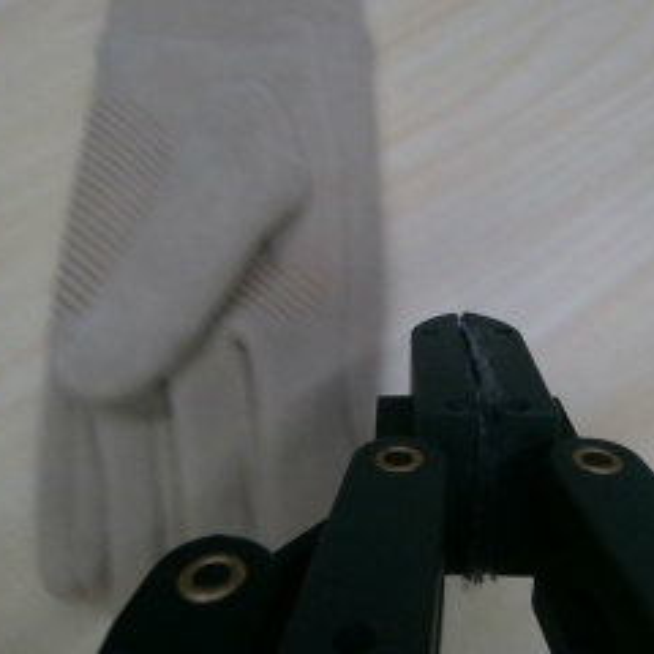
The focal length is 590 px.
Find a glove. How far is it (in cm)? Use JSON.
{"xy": [211, 404], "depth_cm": 14.3}
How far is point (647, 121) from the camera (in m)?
0.19
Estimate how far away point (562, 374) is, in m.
0.15
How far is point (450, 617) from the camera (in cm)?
12.7
